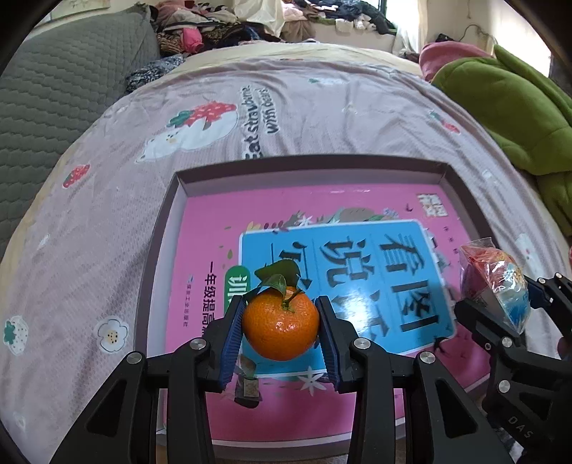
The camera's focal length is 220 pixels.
From where the picture was taken, the spot at pixel (288, 338) is about 9.1 cm away.
The estimated depth of the spot at pixel (186, 314) from the camera is 14.7 cm.
The actual distance between the spot at pixel (186, 314) and the spot at pixel (163, 205) is close to 9.3 cm.
With the spot at pixel (468, 257) set to zero depth, the spot at pixel (215, 290) sits at 5.0 cm.
In camera coordinates, the spot at pixel (163, 205) has a depth of 16.8 cm.
The depth at the spot at pixel (278, 159) is 19.2 cm.
Taking depth into account, the spot at pixel (468, 257) and the spot at pixel (443, 352) are 7.5 cm apart.
